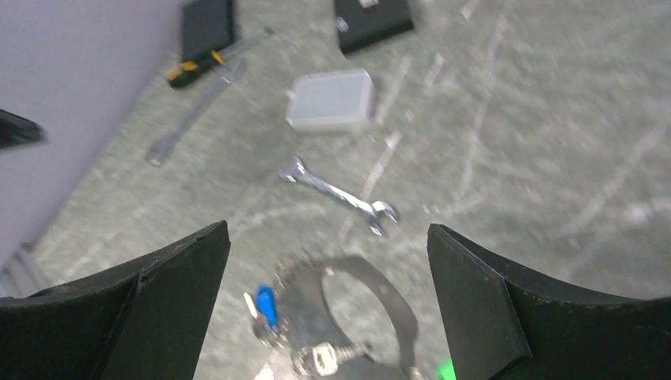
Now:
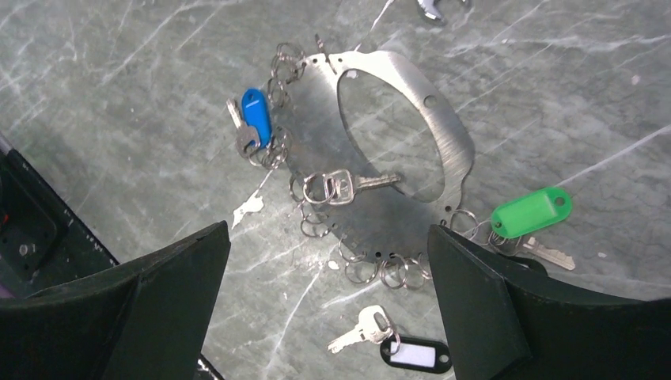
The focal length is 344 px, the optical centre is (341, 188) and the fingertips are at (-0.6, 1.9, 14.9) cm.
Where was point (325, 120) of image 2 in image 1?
[314, 307]
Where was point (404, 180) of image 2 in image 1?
[372, 350]
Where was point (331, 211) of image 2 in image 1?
[322, 379]
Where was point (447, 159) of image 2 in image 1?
[399, 330]
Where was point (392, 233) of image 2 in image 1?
out of view
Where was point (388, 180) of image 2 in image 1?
[361, 353]
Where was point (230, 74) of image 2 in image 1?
[248, 275]
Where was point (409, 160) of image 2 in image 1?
[373, 332]
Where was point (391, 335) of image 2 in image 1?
out of view
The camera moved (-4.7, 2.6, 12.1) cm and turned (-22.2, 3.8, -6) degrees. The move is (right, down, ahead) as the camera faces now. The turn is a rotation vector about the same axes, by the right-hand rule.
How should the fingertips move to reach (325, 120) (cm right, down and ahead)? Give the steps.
Same point in image 1: (314, 307)
Lens distortion: small
Without the rotation = (314, 307) rotated by (22.2, -3.8, 6) degrees = (288, 165)
Disparity in y = 165 - 120 = 45 px
Pixels from centre = 165 - 188 = -23 px
Depth = (focal length * move down - pixels from centre * move ahead) / disparity = (344 * 2.6 - (-23) * 12.1) / 45 = (894.4 - (-278.3)) / 45 = 1172.7 / 45 = 26.1 cm
Right of the camera = (x - centre x) * depth / focal length = (325 - 341) * 26.1 / 344 = -1.2 cm
Down from the camera = (y - centre y) * depth / focal length = (120 - 188) * 26.1 / 344 = -5.2 cm
Offset = (right, down, depth) - fingertips = (-1.2, -5.2, 26.1) - (-0.6, 1.9, 14.9) = (-0.6, -7.1, 11.2) cm
Is that point where the fingertips would close? no
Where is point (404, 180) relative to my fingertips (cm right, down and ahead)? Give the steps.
Same point in image 1: (372, 350)
Lens distortion: small
Without the rotation = (372, 350) rotated by (22.2, -3.8, 6) degrees = (338, 207)
Disparity in x = 338 - 404 = -66 px
Pixels from centre = 338 - 341 = -3 px
Depth = (focal length * move right - pixels from centre * move ahead) / disparity = (344 * (-4.7) - (-3) * 12.1) / (-66) = (-1616.8 - (-36.3)) / (-66) = -1580.5 / (-66) = 23.9 cm
Right of the camera = (x - centre x) * depth / focal length = (404 - 341) * 23.9 / 344 = 4.4 cm
Down from the camera = (y - centre y) * depth / focal length = (180 - 188) * 23.9 / 344 = -0.6 cm
Offset = (right, down, depth) - fingertips = (4.4, -0.6, 23.9) - (-0.6, 1.9, 14.9) = (5.0, -2.5, 9.0) cm
Is that point where the fingertips would close? no
